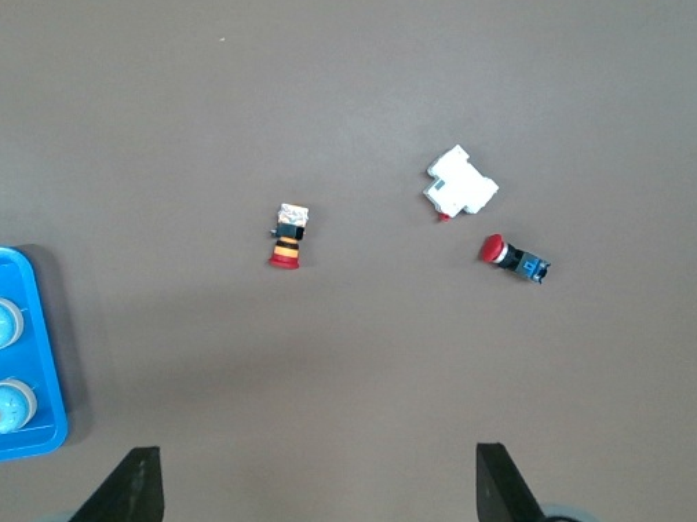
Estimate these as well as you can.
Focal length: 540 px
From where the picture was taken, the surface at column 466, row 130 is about 65.9 cm away.
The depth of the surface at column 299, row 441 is 70.6 cm.
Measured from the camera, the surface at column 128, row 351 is 68.3 cm away.
